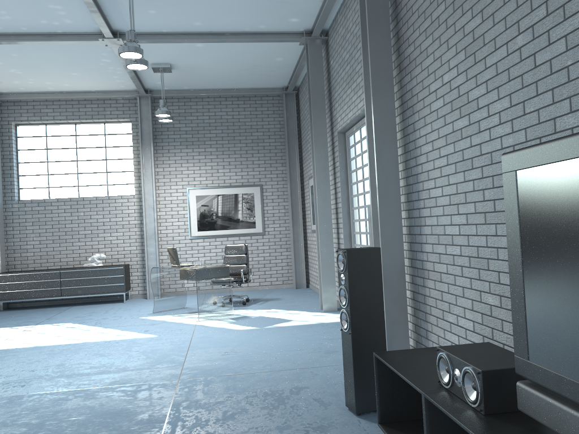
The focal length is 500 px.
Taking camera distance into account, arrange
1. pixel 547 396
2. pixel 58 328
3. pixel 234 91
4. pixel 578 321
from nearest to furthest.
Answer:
pixel 578 321
pixel 547 396
pixel 58 328
pixel 234 91

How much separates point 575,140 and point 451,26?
2.39 metres

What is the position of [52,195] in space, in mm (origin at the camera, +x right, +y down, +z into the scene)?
(-4617, -413, 9760)

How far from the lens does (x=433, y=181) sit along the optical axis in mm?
3850

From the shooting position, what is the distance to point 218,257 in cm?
994

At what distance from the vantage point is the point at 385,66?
432 centimetres

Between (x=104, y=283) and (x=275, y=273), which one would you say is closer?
(x=104, y=283)

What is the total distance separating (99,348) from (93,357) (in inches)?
16.3

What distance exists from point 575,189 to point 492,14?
1.95m

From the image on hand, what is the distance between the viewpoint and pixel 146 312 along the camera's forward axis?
26.0 ft

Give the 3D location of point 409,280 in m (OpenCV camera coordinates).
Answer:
(1.07, 0.56, 4.48)

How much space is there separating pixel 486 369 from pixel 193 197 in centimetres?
855

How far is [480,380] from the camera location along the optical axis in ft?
5.89

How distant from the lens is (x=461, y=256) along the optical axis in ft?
11.4

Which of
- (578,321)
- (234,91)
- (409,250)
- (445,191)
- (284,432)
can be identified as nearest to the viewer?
(578,321)

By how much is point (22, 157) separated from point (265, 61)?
516 cm

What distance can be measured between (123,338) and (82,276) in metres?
3.64

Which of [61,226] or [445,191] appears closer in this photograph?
[445,191]

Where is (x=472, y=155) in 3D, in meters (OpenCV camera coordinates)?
(1.18, -0.40, 3.23)

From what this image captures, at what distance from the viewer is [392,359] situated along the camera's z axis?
8.45 ft

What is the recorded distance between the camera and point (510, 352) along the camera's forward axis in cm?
201

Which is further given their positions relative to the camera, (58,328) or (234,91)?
(234,91)

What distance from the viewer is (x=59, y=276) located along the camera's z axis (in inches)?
356
